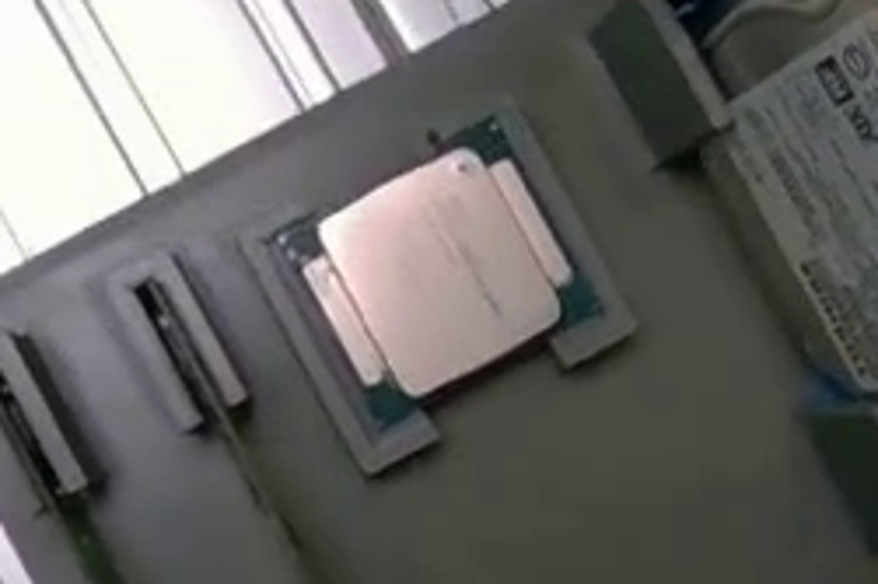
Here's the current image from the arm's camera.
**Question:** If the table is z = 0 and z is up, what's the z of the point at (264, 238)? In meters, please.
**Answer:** 0.016

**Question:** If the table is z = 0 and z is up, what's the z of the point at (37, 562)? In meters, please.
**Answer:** 0.000

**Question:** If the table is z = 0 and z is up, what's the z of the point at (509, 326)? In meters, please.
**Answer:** 0.017

